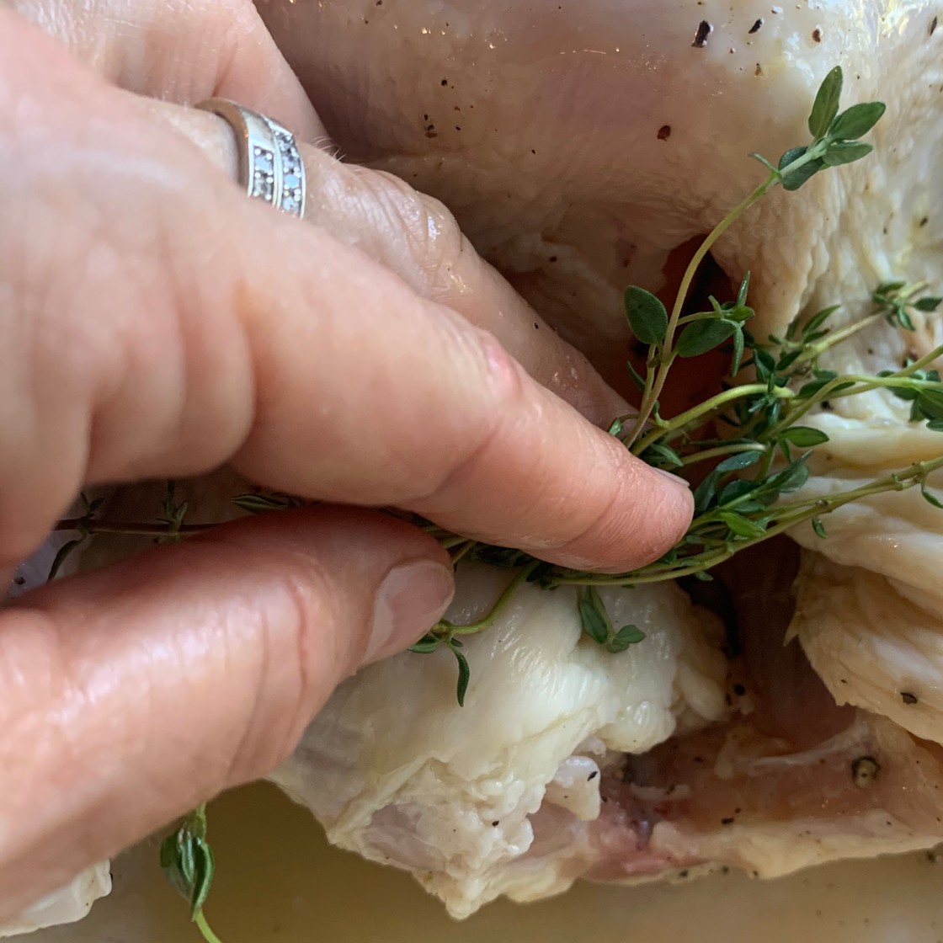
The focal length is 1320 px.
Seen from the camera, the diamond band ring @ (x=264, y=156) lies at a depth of 13.9 cm.
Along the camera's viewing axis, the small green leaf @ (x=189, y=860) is 14.8 cm out.
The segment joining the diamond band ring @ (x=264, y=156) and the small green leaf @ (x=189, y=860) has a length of 7.8 cm.
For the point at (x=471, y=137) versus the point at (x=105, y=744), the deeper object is the point at (x=471, y=137).
